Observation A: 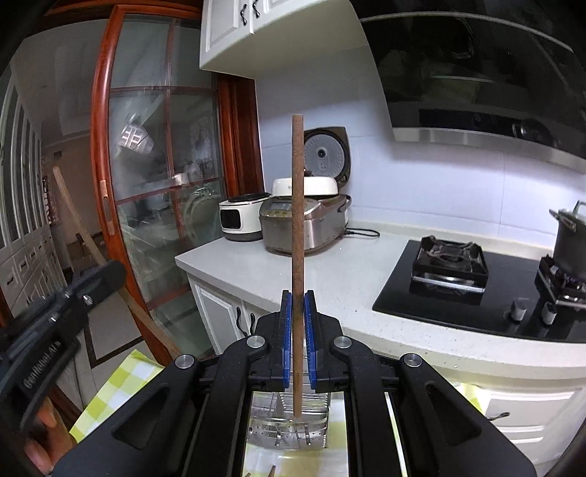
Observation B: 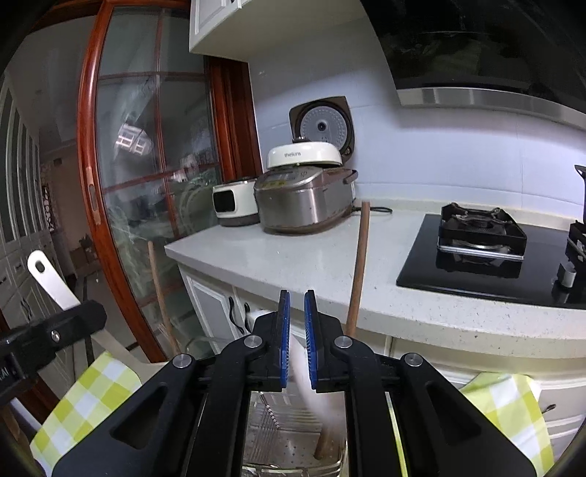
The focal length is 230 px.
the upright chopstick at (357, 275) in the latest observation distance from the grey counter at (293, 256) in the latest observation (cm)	36.5
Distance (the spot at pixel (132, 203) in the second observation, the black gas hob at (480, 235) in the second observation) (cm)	110.8
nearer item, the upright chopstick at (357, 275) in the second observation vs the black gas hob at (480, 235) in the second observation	upright chopstick
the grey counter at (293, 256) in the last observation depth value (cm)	49.8
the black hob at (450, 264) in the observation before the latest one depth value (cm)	46.8
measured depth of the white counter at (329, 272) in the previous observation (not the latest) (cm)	62.7
